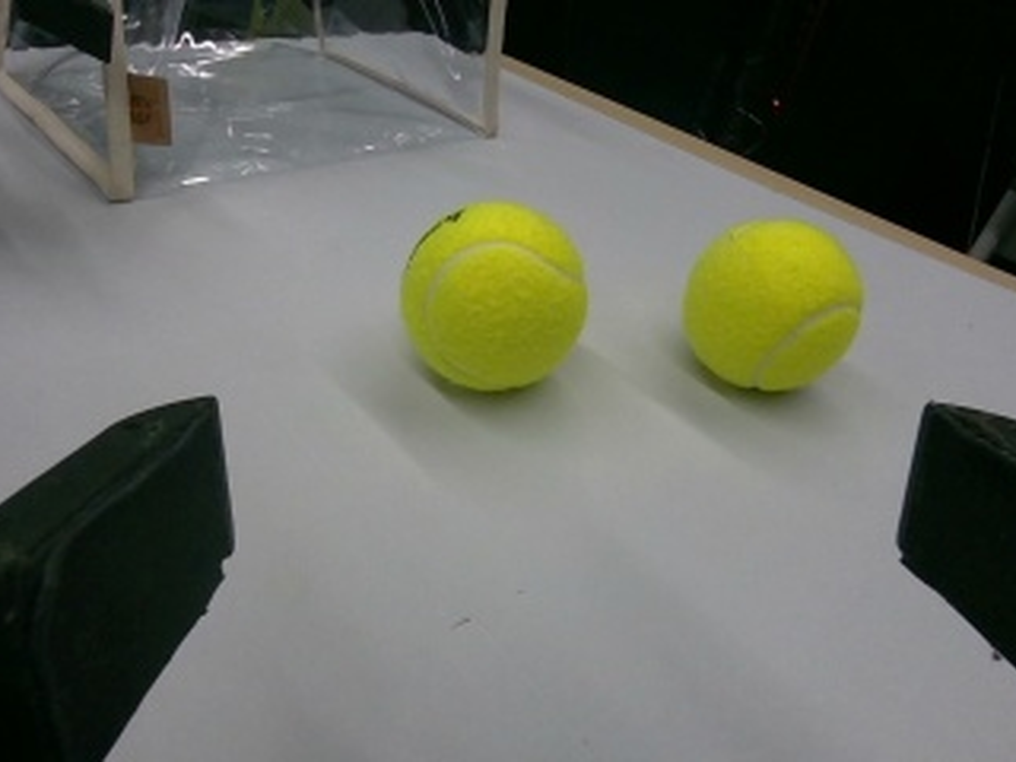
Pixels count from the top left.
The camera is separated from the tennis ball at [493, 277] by 216mm.
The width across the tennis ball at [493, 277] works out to 62mm.
